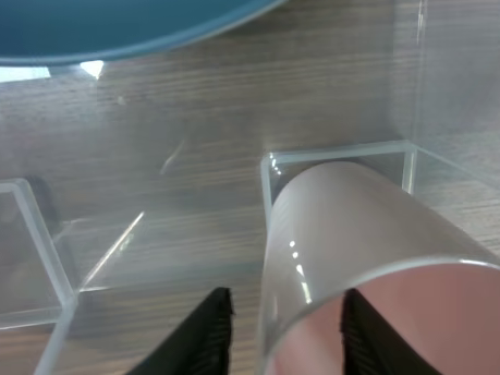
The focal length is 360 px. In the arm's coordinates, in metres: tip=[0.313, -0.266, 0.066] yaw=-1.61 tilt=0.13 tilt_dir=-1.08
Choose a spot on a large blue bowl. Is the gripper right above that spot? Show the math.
Large blue bowl: pixel (13, 24)
Where the gripper would land: (272, 203)
Gap right in the picture ≈ -0.059 m
Gap up in the picture ≈ 0.069 m
Picture right, in the arm's axes = (cos(yaw), sin(yaw)) = (cos(-1.61), sin(-1.61)) = (-0.039, -0.999)
Picture up, in the arm's axes = (-sin(yaw), cos(yaw)) = (0.999, -0.039)
Move = gap right * picture right + gap up * picture up = -0.059 * (-0.039, -0.999) + 0.069 * (0.999, -0.039) = (0.071, 0.056) m
New position = tip + move = (0.313, -0.266) + (0.071, 0.056) = (0.384, -0.210) m
Length of the move = sqrt(0.071^2 + 0.056^2) = 0.090 m
Lined up (within 0.02 m)? 0.090 >= 0.02, so no
